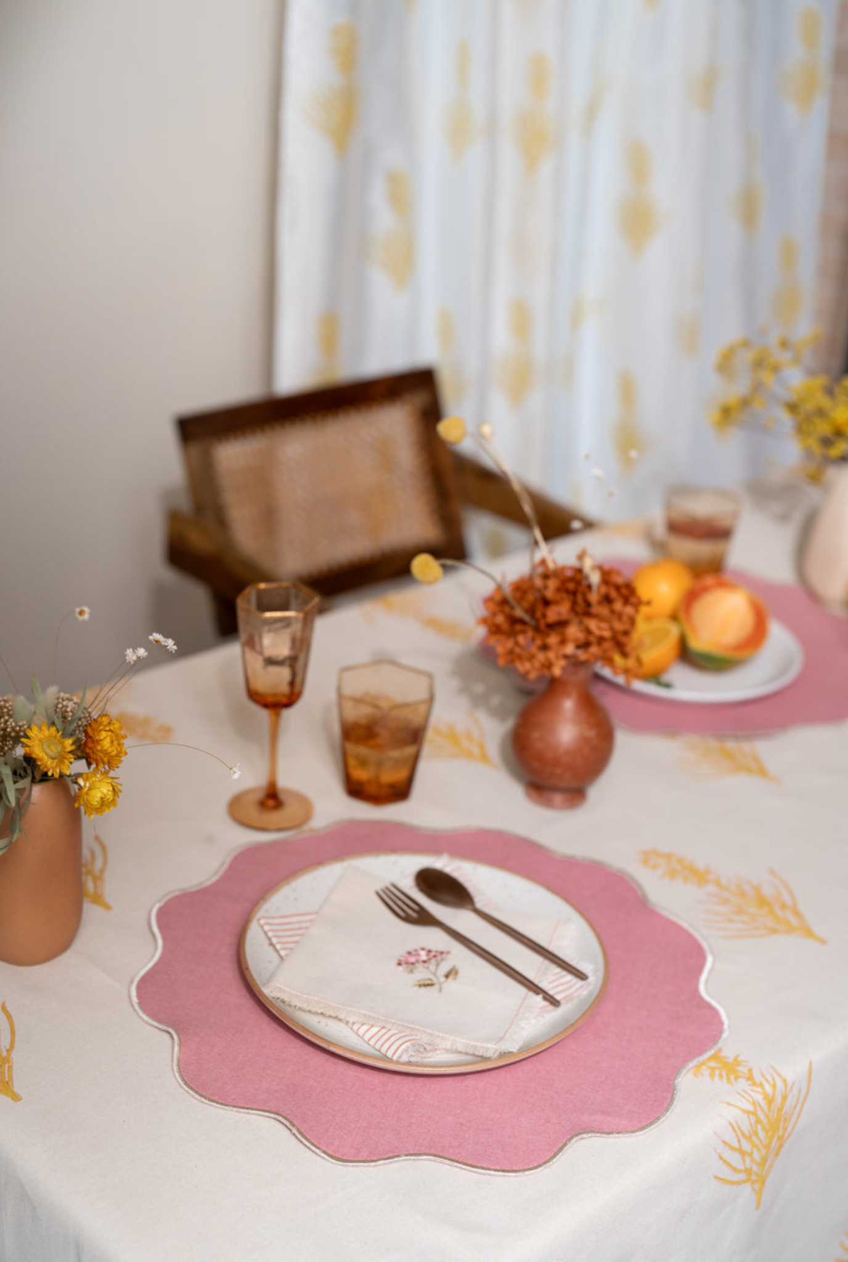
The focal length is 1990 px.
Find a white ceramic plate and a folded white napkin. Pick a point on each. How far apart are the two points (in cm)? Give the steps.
White ceramic plate: pixel (404, 870), depth ≈ 135.9 cm
Folded white napkin: pixel (419, 975), depth ≈ 125.9 cm
Gap across the image ≈ 5.5 cm
Depth gap = 135.9 - 125.9 = 10.0 cm
Total distance = √(gap across the image² + depth gap²) = √(5.5² + 10.0²) = 11.4 cm
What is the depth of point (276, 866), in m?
1.370
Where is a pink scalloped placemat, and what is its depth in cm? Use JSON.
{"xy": [415, 1105], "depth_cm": 117.6}
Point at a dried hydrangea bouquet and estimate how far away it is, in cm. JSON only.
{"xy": [551, 647], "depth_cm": 140.1}
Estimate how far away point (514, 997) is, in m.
1.241
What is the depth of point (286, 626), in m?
1.379
